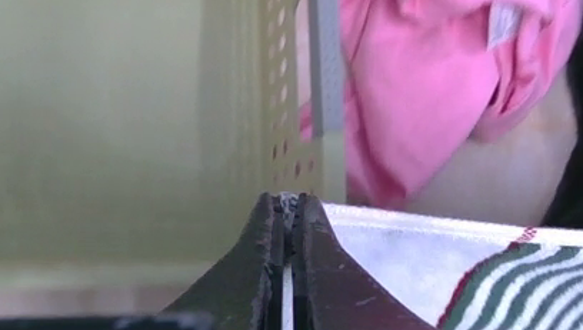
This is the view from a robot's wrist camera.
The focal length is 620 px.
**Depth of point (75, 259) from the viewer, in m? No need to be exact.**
0.31 meters.

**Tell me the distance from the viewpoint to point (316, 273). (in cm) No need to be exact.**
10 centimeters.

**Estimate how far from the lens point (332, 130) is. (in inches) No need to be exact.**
11 inches.

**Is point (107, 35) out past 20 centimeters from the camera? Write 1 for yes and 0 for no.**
1

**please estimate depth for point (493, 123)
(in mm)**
384 millimeters.

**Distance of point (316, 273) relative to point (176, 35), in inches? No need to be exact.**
11 inches.

